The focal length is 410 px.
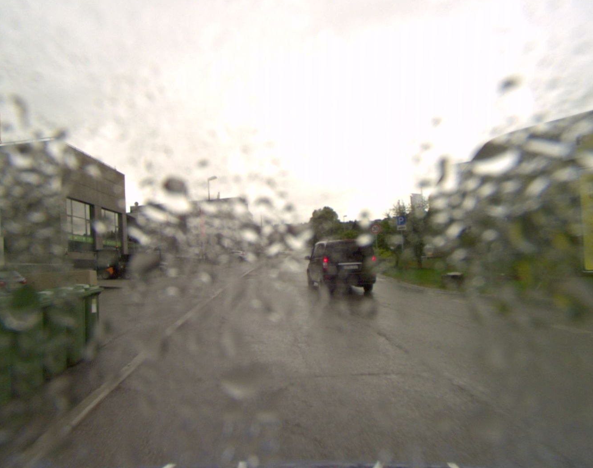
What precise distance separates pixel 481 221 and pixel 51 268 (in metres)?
30.7

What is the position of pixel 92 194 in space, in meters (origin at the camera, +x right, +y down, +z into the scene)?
(-15.06, -2.91, 28.28)

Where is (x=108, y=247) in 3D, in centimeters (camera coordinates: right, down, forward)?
(-1498, 111, 3050)

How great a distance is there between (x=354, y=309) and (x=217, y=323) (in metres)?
3.88

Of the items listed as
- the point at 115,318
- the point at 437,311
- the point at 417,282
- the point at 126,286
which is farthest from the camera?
the point at 126,286

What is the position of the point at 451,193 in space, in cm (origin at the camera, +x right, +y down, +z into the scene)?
(1588, -408, 4595)

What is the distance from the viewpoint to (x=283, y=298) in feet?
44.9

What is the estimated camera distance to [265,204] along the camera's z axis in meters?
59.2

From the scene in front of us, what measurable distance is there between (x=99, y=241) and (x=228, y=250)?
3842 cm

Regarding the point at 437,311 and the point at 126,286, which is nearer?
the point at 437,311

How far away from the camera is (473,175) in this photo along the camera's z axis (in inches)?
1387

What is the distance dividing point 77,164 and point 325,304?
2255 centimetres

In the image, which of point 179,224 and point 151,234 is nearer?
point 151,234

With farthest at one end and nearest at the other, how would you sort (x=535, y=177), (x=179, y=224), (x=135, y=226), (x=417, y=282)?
(x=179, y=224)
(x=135, y=226)
(x=535, y=177)
(x=417, y=282)

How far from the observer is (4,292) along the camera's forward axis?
9774 millimetres

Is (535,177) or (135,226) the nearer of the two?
(535,177)

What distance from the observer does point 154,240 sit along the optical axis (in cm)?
4405

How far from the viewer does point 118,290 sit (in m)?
18.4

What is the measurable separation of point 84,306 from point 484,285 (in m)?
14.8

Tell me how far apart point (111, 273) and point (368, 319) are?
66.7 ft

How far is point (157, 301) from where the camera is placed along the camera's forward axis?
1325 cm

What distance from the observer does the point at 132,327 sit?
8.73 m

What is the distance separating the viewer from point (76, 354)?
17.2 ft
